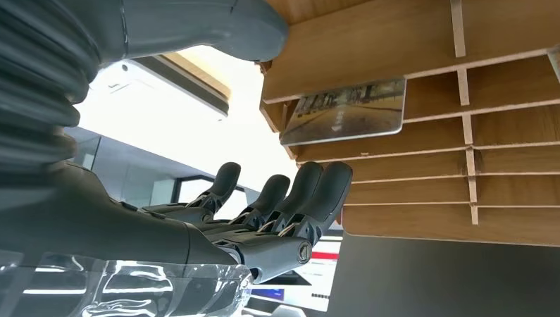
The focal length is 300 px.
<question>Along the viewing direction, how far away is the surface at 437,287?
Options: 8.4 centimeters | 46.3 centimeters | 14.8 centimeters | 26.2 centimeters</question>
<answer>26.2 centimeters</answer>
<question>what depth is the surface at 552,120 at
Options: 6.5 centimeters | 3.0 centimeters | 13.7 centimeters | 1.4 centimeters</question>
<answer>13.7 centimeters</answer>
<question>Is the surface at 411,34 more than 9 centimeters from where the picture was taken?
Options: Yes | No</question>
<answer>Yes</answer>
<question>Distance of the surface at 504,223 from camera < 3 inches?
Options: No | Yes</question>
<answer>No</answer>
